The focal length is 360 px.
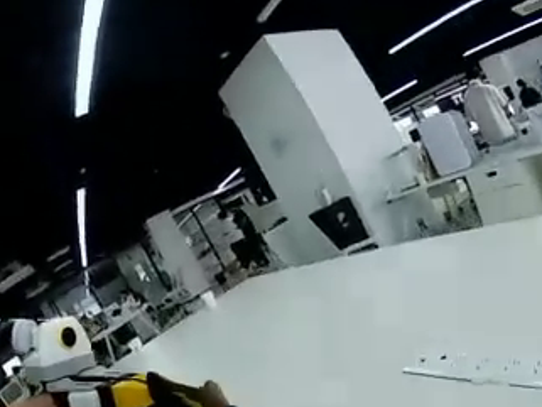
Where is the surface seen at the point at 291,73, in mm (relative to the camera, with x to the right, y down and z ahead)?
(172, -1114, 2890)

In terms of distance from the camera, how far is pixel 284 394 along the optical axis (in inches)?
21.84

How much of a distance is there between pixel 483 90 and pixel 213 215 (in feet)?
14.812

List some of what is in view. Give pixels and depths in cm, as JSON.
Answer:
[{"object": "flat white power strip", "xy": [502, 369], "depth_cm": 34.1}]

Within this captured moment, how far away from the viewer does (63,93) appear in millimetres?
2798

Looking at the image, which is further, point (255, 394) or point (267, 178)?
point (267, 178)

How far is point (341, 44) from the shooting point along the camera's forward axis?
10.794 feet

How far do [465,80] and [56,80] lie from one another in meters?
5.991

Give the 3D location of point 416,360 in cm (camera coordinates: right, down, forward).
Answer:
(22.1, 22.2, 46.4)

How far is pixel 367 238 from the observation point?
278.0 cm

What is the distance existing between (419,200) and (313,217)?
3.104ft

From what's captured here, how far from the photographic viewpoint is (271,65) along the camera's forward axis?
2.992 m

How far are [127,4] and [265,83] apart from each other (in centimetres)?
139.8

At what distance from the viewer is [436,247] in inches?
37.65

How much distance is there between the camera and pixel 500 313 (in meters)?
0.462

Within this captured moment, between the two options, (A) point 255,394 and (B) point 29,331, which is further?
(A) point 255,394

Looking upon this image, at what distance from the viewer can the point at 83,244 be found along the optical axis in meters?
5.425

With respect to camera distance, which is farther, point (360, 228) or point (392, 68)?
point (392, 68)
